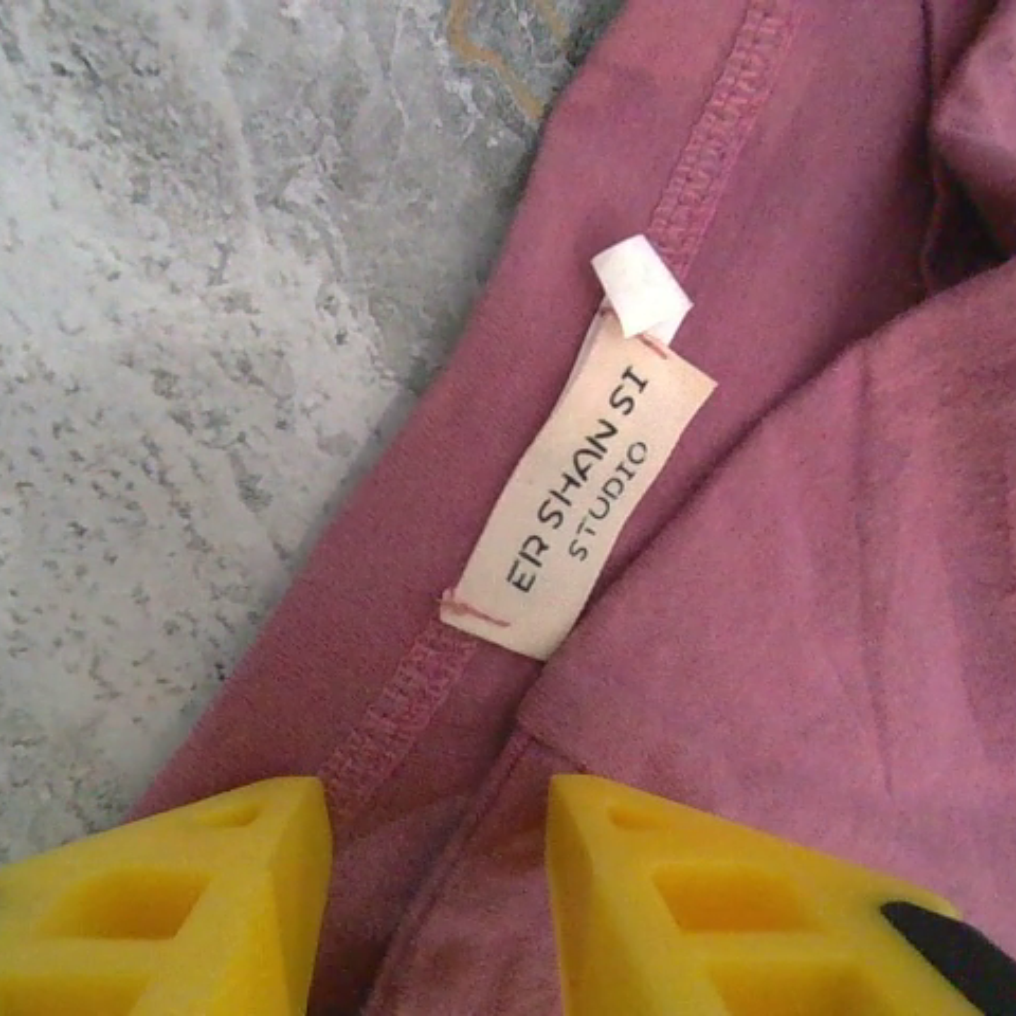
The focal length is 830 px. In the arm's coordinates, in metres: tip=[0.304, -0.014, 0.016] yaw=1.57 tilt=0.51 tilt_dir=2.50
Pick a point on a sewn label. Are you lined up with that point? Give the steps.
Sewn label: at (578, 509)
Going straight down, the gripper lands at: (419, 807)
Offset right in the image ≈ 0.019 m
Offset up in the image ≈ 0.035 m
Image right, in the arm's axes = (cos(yaw), sin(yaw)) = (cos(1.57), sin(1.57)) = (0.001, 1.000)
Image up, in the arm's axes = (-sin(yaw), cos(yaw)) = (-1.000, 0.001)
Move = offset right × image right + offset up × image up = 0.019 × (0.001, 1.000) + 0.035 × (-1.000, 0.001) = (-0.035, 0.019) m
New position = tip + move = (0.304, -0.014) + (-0.035, 0.019) = (0.269, 0.005) m
Distance to move = √((-0.035)² + 0.019²) = 0.040 m
Lined up (within 0.02 m)? 0.040 ≥ 0.02, so no
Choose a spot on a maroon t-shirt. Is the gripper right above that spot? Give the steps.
Maroon t-shirt: at (832, 551)
Going straight down, the gripper lands at: (419, 807)
Offset right in the image ≈ 0.056 m
Offset up in the image ≈ 0.028 m
Image right, in the arm's axes = (cos(yaw), sin(yaw)) = (cos(1.57), sin(1.57)) = (0.001, 1.000)
Image up, in the arm's axes = (-sin(yaw), cos(yaw)) = (-1.000, 0.001)
Move = offset right × image right + offset up × image up = 0.056 × (0.001, 1.000) + 0.028 × (-1.000, 0.001) = (-0.028, 0.056) m
New position = tip + move = (0.304, -0.014) + (-0.028, 0.056) = (0.276, 0.042) m
Distance to move = √((-0.028)² + 0.056²) = 0.063 m
Lined up (within 0.02 m)? 0.063 ≥ 0.02, so no
